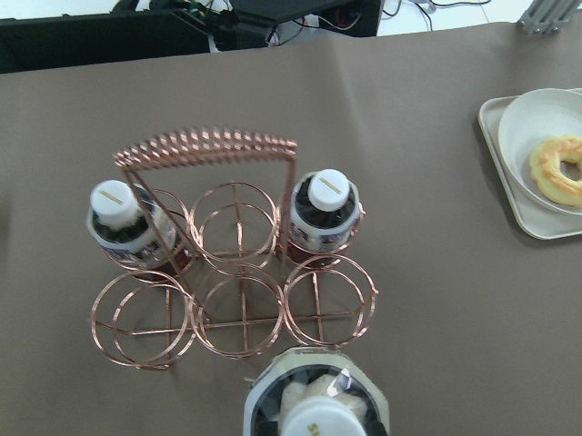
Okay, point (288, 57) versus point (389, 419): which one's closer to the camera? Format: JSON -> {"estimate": "point (389, 419)"}
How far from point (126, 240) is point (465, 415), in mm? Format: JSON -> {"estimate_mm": 403}
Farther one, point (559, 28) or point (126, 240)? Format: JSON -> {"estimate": "point (559, 28)"}
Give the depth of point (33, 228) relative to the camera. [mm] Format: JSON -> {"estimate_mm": 526}
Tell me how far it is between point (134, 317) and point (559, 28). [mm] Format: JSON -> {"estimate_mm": 770}
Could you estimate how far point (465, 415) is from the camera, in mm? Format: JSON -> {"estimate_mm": 468}
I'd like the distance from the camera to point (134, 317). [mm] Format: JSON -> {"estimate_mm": 492}
